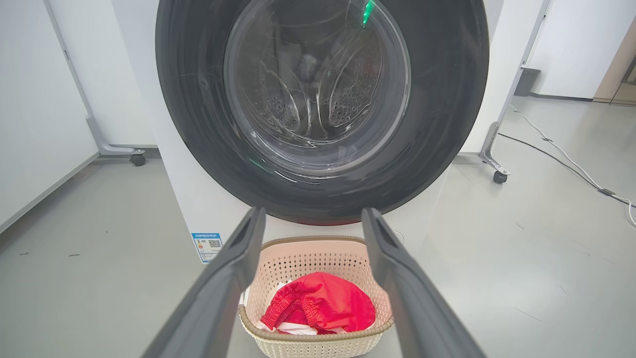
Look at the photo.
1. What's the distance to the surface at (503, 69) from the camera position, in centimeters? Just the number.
91.0
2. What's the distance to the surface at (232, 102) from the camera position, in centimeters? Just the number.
41.7
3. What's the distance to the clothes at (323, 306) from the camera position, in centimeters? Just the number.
43.4
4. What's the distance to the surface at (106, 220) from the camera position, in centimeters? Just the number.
76.9
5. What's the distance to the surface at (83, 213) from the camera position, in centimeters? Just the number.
78.9
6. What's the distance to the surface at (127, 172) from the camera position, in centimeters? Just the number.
102.2
